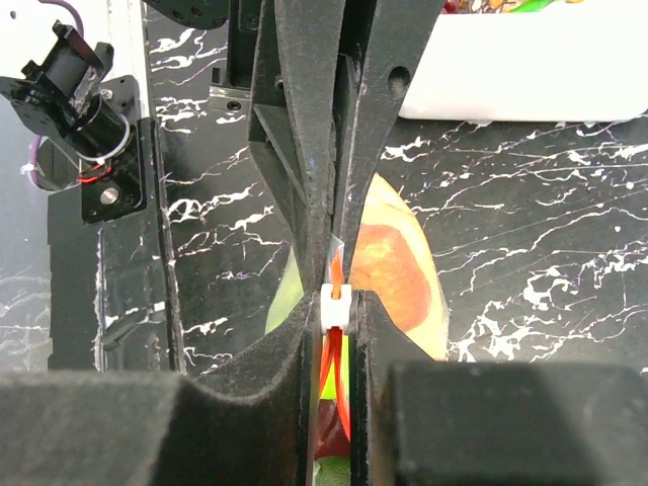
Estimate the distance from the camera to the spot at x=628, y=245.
~36.6 cm
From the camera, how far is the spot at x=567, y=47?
~32.2 cm
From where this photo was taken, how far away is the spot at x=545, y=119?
~41.8 cm
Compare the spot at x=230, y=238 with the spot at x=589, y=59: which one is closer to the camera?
the spot at x=589, y=59
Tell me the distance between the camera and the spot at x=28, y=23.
~37.7 cm
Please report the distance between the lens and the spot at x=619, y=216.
~37.8 cm
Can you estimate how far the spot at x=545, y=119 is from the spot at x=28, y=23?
~46.4 cm
